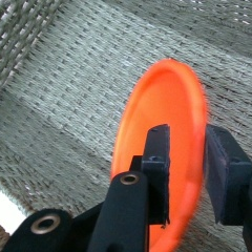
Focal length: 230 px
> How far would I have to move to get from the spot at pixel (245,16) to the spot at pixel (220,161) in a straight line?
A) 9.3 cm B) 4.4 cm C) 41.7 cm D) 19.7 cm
D
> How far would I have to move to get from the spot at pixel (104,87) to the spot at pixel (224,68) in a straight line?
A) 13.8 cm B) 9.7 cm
A
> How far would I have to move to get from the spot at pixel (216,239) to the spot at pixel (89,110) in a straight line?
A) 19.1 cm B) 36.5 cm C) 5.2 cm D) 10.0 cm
A
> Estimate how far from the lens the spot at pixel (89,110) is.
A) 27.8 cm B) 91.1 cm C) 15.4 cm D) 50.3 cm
A
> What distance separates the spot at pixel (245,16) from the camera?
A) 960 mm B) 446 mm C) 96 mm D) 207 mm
D
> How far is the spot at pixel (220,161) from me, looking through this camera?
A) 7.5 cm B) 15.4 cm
A
